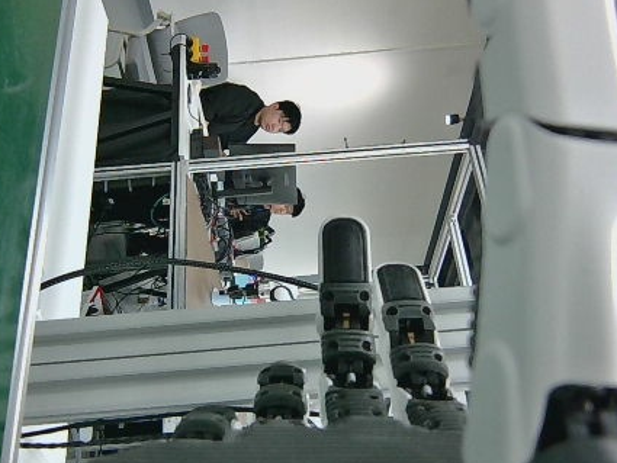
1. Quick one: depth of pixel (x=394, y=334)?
23.4 centimetres
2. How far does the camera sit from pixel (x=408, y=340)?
23.1 centimetres
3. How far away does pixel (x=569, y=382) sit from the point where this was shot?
7.8 centimetres
